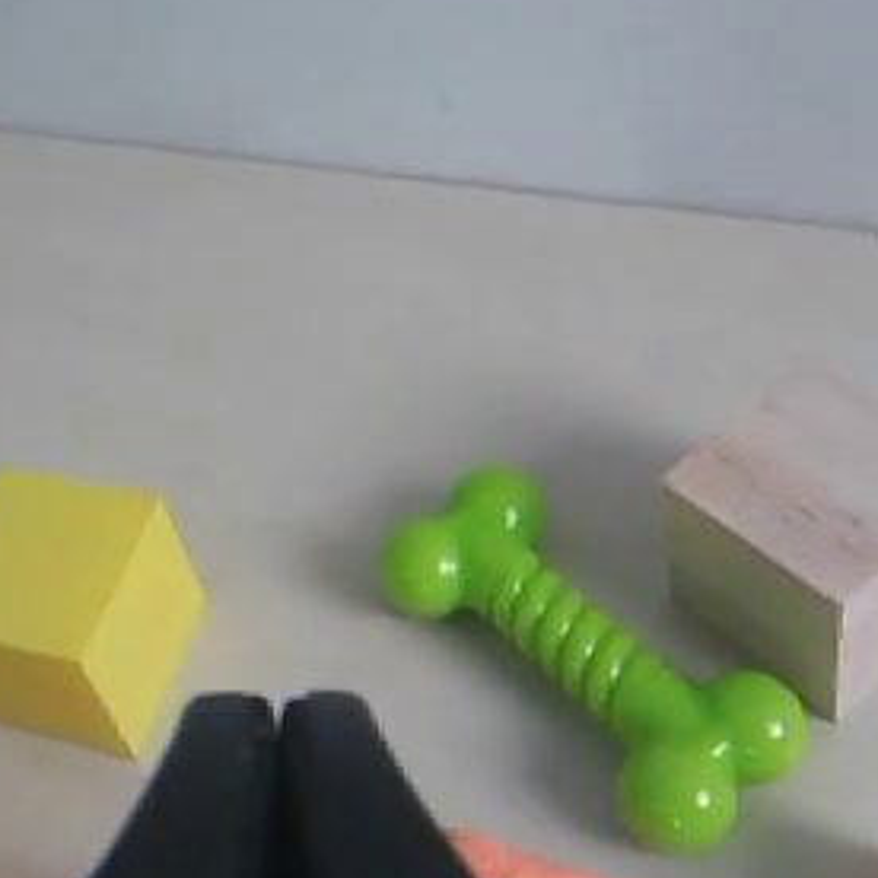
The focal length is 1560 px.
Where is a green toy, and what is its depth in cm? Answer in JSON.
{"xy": [701, 739], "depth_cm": 42.9}
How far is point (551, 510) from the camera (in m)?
0.521
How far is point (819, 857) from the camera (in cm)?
42.9
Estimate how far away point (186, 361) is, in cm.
60.4
